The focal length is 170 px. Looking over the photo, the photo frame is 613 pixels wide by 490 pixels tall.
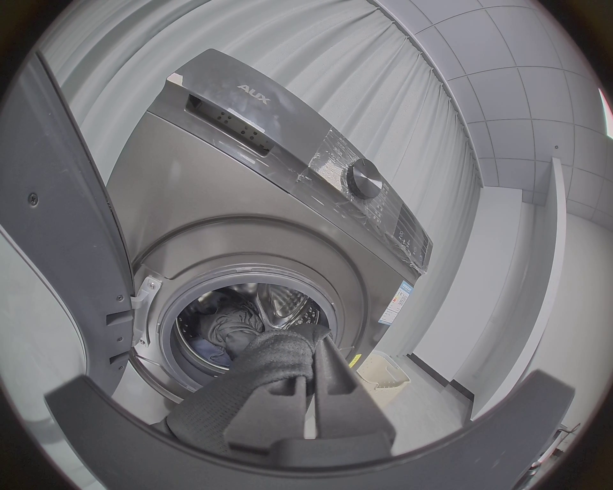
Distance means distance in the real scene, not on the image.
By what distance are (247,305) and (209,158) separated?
18.31 inches

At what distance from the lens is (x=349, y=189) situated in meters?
0.22

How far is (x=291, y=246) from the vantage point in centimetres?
22.8

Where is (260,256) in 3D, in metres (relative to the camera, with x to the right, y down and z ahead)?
(-0.060, 0.015, 0.215)

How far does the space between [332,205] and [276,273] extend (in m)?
0.12

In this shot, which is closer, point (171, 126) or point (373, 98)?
point (171, 126)

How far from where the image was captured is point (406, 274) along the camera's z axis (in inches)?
12.87

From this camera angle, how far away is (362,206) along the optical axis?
231 mm

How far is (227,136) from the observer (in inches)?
6.15

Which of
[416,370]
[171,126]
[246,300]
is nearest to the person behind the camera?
[171,126]

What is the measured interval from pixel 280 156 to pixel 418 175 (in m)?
1.25

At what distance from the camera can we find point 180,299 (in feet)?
0.59

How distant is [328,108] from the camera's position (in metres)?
0.68

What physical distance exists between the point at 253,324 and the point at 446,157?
1.95 metres

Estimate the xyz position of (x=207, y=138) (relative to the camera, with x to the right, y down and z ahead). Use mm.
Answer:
(-109, -118, 149)

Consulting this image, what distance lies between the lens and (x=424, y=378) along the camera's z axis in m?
1.36

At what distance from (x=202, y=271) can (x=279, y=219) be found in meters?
0.12

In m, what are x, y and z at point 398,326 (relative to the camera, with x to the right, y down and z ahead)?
(0.901, 0.796, 1.365)

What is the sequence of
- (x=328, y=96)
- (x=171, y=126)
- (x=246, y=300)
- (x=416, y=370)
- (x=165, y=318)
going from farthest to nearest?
1. (x=416, y=370)
2. (x=328, y=96)
3. (x=246, y=300)
4. (x=165, y=318)
5. (x=171, y=126)

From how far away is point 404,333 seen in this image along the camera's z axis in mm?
1456

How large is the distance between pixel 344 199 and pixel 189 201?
0.20m

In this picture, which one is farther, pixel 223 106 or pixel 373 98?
pixel 373 98

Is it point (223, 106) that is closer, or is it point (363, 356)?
point (223, 106)
